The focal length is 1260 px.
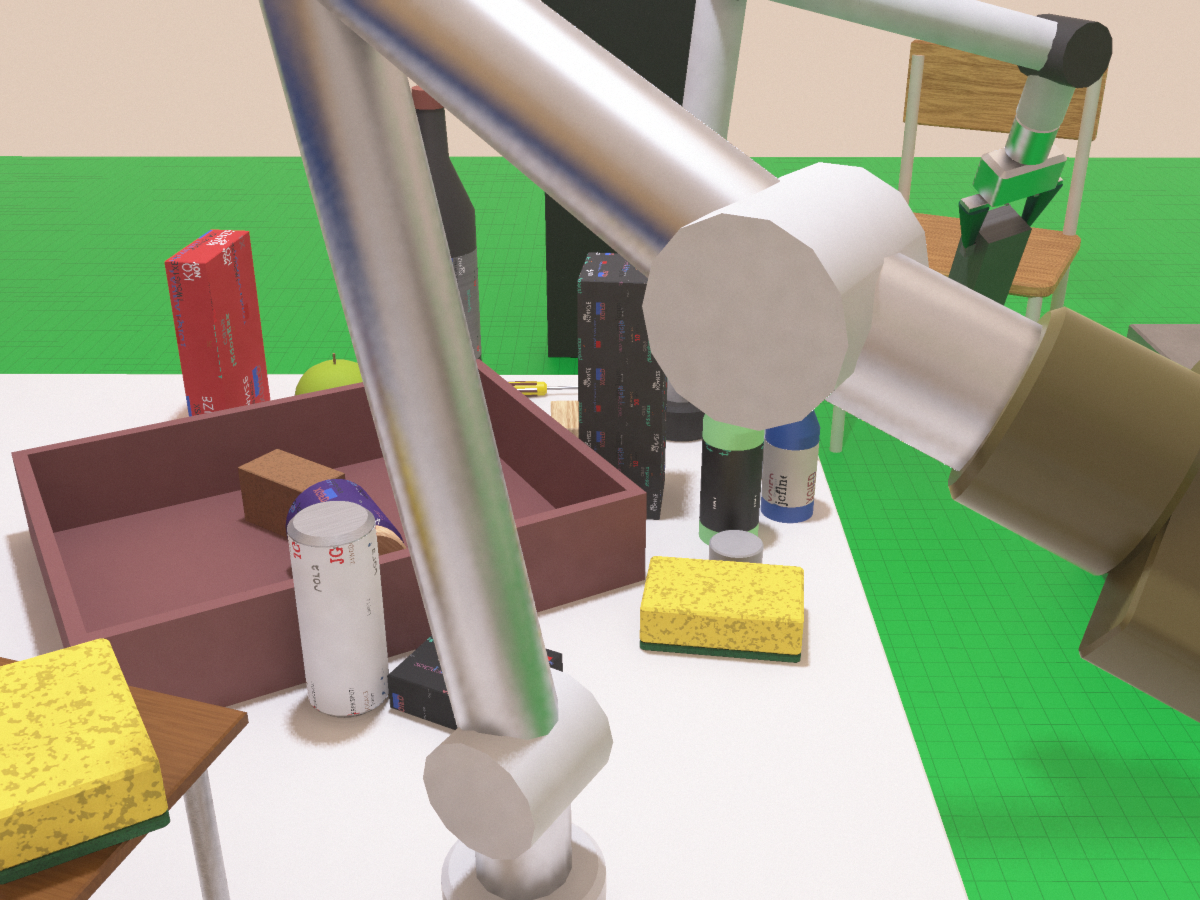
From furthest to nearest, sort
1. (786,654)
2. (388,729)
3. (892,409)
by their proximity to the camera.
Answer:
1. (786,654)
2. (388,729)
3. (892,409)

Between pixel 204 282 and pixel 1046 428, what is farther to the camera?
pixel 204 282

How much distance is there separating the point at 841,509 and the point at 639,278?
1.745m

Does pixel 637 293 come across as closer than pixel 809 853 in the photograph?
No

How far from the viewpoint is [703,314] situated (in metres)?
0.364

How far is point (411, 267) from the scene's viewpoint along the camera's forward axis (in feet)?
1.682

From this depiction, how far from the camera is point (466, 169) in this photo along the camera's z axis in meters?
5.265

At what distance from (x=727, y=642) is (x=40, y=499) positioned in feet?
1.661

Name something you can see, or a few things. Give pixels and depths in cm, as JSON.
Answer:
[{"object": "box", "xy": [218, 322], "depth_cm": 112.3}, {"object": "sponge", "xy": [723, 609], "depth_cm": 85.5}]

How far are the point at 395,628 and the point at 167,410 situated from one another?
50.0 cm

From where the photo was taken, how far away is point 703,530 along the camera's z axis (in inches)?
39.43

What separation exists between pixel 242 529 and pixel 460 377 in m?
0.545

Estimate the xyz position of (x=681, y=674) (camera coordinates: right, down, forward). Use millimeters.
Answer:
(55, 152, 848)

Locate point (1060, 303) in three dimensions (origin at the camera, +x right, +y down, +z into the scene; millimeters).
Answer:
(1053, -335, 2871)

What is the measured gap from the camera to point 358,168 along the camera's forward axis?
0.497 m

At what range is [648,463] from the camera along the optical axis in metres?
1.015

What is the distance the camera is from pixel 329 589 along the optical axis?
0.759m

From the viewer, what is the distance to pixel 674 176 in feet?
1.246
